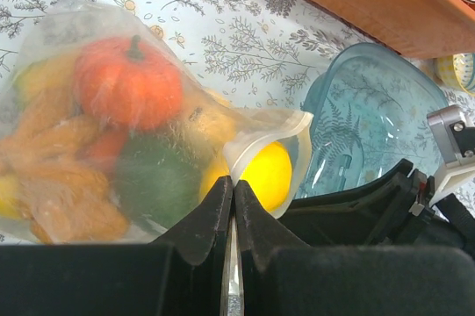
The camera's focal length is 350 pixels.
[request] Of the two sideways gaps around the blue dish located at 370,103, is the gap to the left border the smaller one?
A. yes B. no
[reply] B
[request] Which thirds line would the orange pumpkin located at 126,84 have to cross the centre of the frame to reach: left or right?
A. left B. right
[reply] B
[request] If the orange pumpkin were pushed to the left in the image, would it end up nearer the photo's centre?
A. no B. yes
[reply] A
